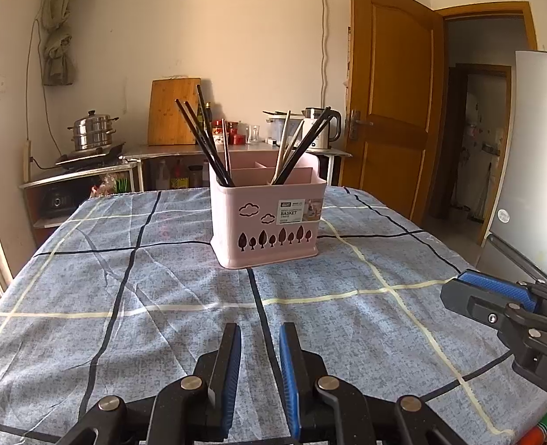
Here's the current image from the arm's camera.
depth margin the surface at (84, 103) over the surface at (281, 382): 116.1 cm
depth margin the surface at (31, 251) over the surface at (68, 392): 95.8 cm
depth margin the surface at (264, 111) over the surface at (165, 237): 116.7 cm
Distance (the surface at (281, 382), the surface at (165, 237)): 31.0 cm
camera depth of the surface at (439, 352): 22.0 cm
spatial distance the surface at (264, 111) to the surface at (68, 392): 166.6 cm
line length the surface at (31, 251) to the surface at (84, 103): 100.5 cm
